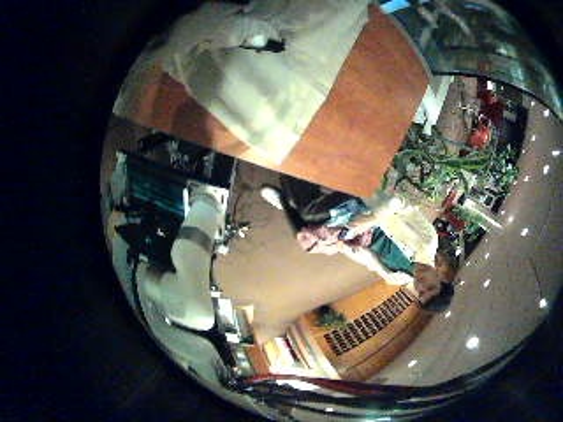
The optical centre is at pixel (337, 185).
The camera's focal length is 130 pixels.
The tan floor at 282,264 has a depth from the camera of 1586 millimeters.
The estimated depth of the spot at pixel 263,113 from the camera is 228 millimeters.
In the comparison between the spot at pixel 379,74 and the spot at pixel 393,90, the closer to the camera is the spot at pixel 379,74.
